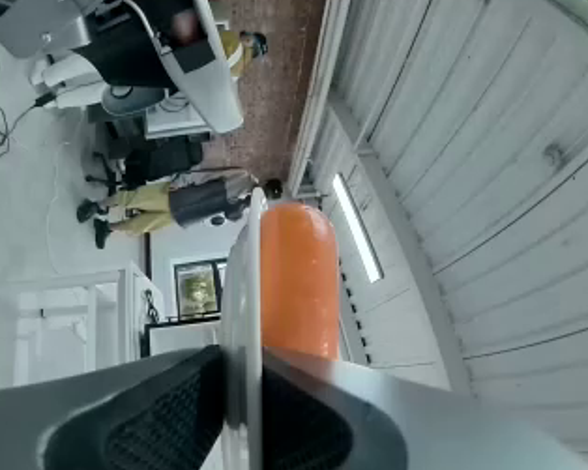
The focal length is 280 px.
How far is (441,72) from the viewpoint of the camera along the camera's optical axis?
1861 mm

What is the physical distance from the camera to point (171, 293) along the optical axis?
12.995 ft

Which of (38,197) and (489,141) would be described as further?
(489,141)

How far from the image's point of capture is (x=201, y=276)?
14.544 ft

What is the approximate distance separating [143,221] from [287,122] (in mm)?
2399

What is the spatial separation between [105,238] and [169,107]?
1410 mm

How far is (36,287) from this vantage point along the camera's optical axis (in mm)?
957

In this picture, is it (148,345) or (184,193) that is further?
(184,193)

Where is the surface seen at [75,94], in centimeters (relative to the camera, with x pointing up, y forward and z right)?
(94.5, 139.5, -143.4)

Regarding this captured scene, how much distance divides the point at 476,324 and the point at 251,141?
3.313 m

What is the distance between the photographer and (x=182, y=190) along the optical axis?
208.8 cm

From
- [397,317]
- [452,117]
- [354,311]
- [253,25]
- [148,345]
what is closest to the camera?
[148,345]

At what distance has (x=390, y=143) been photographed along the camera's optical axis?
104.32 inches

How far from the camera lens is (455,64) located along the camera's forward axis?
1.715m

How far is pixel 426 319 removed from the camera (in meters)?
2.273

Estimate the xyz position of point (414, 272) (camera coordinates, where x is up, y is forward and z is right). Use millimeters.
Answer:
(-321, 2396, 1025)

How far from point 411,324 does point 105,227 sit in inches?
123.63

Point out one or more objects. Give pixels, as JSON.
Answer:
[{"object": "carrot", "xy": [300, 287]}]
